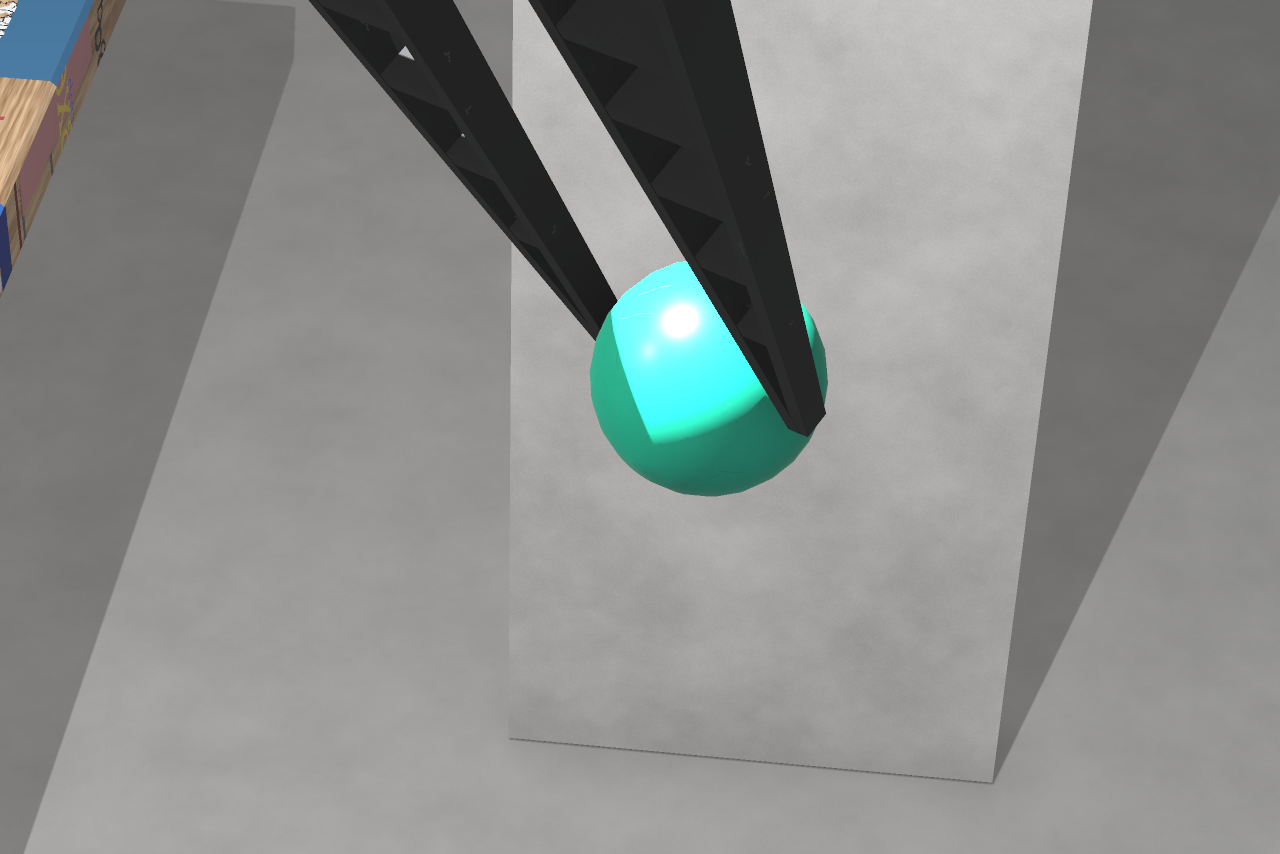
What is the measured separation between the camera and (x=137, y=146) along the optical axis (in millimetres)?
2213

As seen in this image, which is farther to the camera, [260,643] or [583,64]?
[260,643]

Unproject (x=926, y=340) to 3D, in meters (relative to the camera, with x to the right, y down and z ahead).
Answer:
(0.134, -0.040, 1.601)

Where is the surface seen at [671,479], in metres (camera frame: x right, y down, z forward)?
(0.005, 0.009, 0.567)

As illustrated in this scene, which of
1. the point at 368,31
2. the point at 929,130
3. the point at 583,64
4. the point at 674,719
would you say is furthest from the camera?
the point at 674,719

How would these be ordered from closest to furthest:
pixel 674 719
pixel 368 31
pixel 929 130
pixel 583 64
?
1. pixel 583 64
2. pixel 368 31
3. pixel 929 130
4. pixel 674 719

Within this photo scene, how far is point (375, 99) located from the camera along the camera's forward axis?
2.264 meters

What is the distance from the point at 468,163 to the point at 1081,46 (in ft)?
3.189

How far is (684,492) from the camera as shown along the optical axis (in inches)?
22.53

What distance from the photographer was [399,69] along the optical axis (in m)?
0.547

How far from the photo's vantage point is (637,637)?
1.735m

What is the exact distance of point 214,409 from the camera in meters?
2.002

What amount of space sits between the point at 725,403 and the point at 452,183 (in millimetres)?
1646

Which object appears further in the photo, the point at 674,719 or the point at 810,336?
the point at 674,719

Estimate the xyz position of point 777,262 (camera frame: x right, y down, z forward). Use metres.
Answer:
(0.021, -0.025, 0.519)

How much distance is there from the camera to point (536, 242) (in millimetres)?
566

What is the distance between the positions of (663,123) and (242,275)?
5.362 feet

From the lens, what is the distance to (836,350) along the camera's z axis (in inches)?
63.40

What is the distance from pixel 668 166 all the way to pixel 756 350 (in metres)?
0.044

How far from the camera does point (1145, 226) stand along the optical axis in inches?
85.61

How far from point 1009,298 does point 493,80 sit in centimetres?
105.8

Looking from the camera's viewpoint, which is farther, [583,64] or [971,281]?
[971,281]

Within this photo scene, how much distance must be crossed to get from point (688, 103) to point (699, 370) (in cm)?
8.7
